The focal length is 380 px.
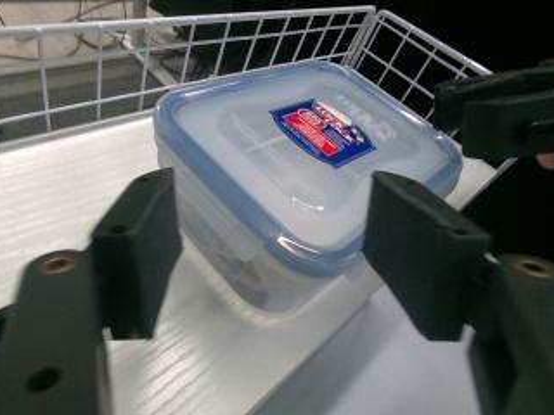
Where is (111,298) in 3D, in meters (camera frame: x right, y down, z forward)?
(-0.034, 0.019, 0.075)

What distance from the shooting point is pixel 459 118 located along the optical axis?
19.6cm

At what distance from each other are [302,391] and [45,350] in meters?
0.33

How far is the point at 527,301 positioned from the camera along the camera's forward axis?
0.06m

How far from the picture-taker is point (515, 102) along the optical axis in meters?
0.15

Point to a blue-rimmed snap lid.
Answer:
(296, 163)

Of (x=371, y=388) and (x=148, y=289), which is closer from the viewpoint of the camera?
(x=148, y=289)

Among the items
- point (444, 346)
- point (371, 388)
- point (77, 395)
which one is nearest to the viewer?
point (77, 395)

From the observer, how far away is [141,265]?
0.245 ft

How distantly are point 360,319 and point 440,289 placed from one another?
1.167 feet

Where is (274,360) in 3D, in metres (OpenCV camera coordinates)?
(-0.001, 0.057, 0.141)

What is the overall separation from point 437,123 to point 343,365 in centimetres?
26.1

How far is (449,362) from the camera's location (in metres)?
0.42

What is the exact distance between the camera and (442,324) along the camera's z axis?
0.272ft

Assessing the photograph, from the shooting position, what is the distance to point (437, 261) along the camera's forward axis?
0.08 m

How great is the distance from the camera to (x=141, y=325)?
0.256ft

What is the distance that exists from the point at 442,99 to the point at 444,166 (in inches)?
1.36

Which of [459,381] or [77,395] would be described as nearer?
[77,395]
